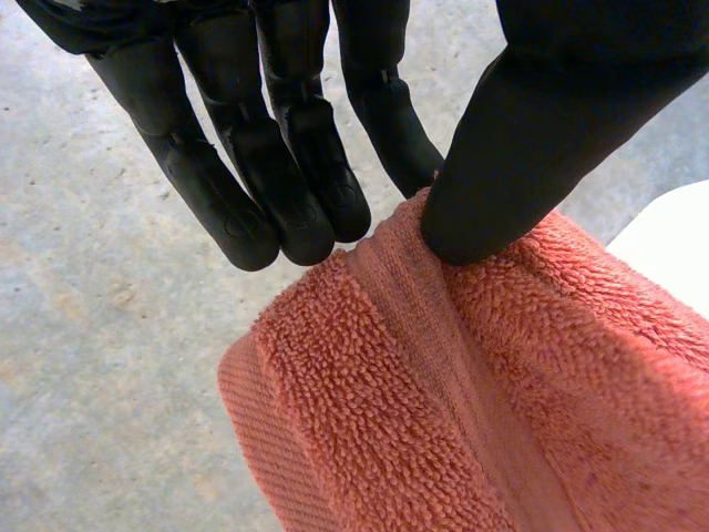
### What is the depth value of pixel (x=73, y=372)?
20.4 inches

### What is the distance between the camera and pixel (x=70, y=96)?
21.1 inches

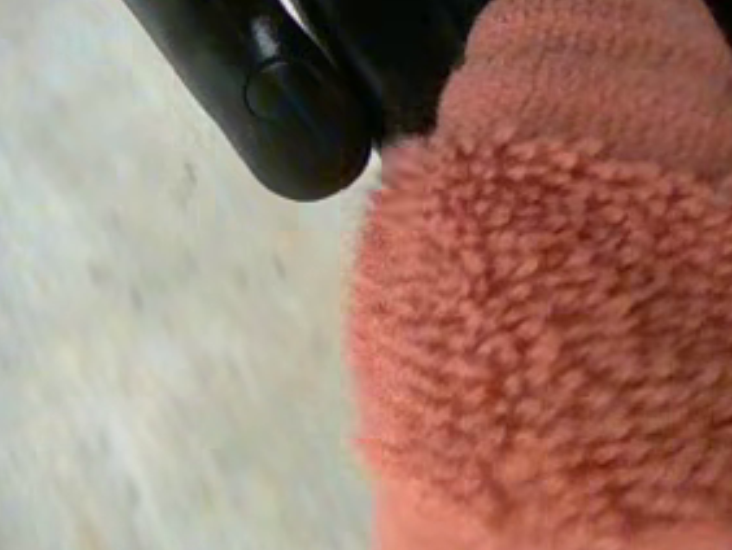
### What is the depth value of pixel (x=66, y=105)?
30.9 inches

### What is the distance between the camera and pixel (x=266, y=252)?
25.4 inches

